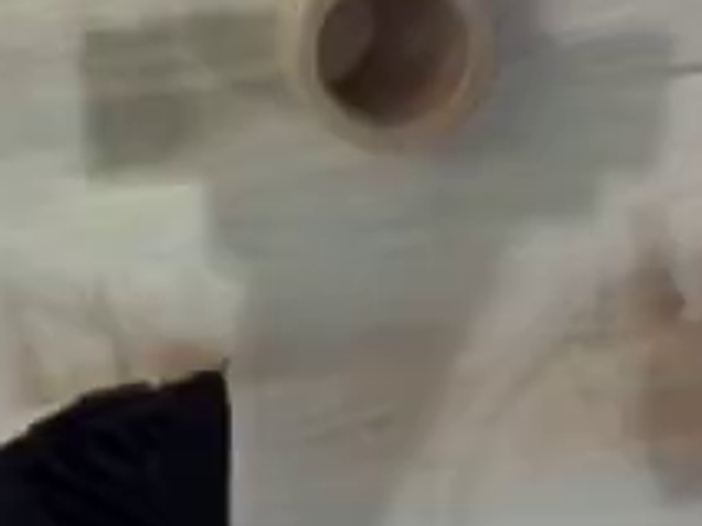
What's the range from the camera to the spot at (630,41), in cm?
~41.4 cm
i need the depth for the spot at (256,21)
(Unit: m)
~0.395 m
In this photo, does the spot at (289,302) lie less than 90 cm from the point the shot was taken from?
Yes
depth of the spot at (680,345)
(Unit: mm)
~450 mm
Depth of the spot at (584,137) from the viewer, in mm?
~422 mm
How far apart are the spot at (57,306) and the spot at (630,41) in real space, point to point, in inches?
~8.4 in
